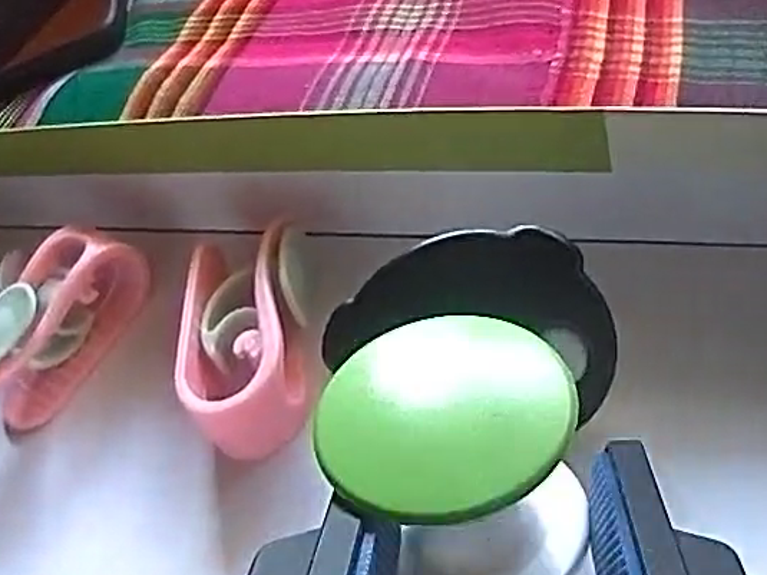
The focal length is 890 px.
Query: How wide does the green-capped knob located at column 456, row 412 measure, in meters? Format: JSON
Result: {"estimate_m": 0.032}
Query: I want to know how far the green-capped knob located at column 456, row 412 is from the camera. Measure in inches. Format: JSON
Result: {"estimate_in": 4.2}
